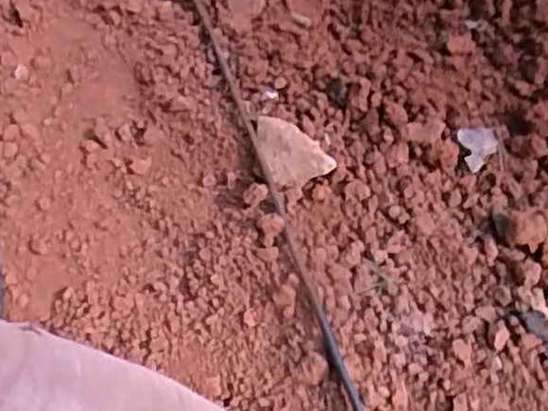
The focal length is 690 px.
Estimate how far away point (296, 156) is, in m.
0.680
